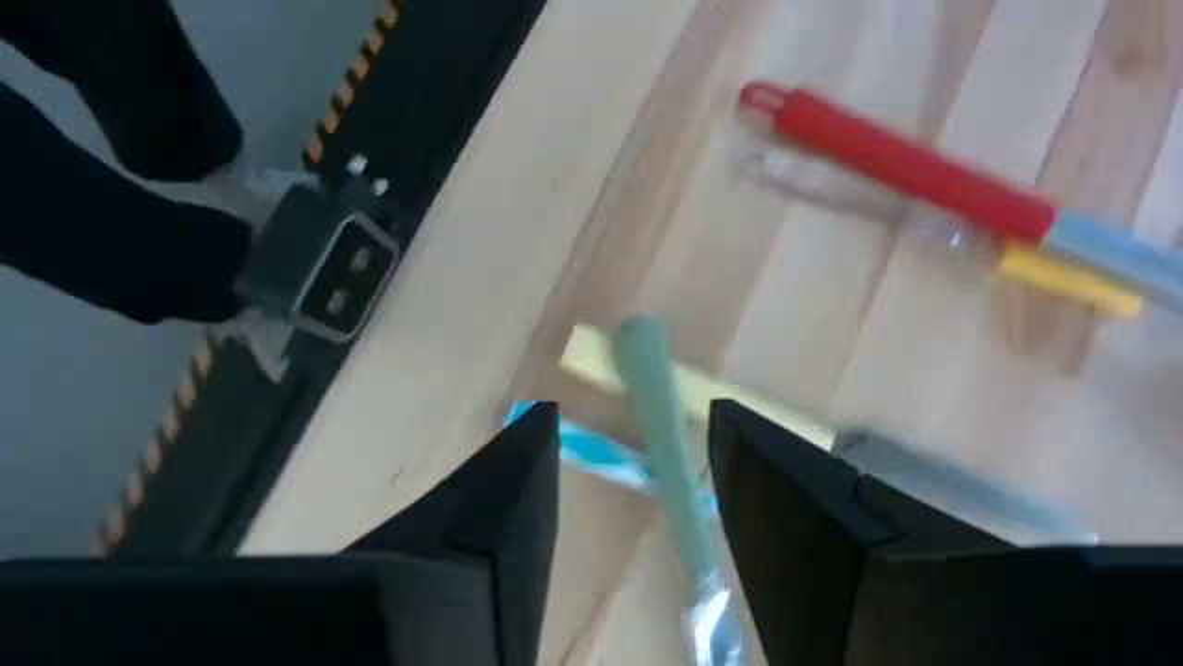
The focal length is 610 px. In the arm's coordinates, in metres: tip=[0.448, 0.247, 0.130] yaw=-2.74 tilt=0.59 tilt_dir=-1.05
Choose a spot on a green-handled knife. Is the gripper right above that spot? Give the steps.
Green-handled knife: at (647, 378)
Spot straight below the gripper: (643, 451)
Error right in the image ~ 0.002 m
Error up in the image ~ 0.026 m
Image right, in the arm's axes = (cos(yaw), sin(yaw)) = (cos(-2.74), sin(-2.74)) = (-0.920, -0.391)
Image up, in the arm's axes = (-sin(yaw), cos(yaw)) = (0.391, -0.920)
Move = error right * image right + error up * image up = 0.002 * (-0.920, -0.391) + 0.026 * (0.391, -0.920) = (0.008, -0.025) m
Target = tip + move = (0.448, 0.247) + (0.008, -0.025) = (0.456, 0.222) m
Length of the move = sqrt(0.008**2 + (-0.025)**2) = 0.026 m
Lined up (within 0.02 m)? 0.026 >= 0.02, so no
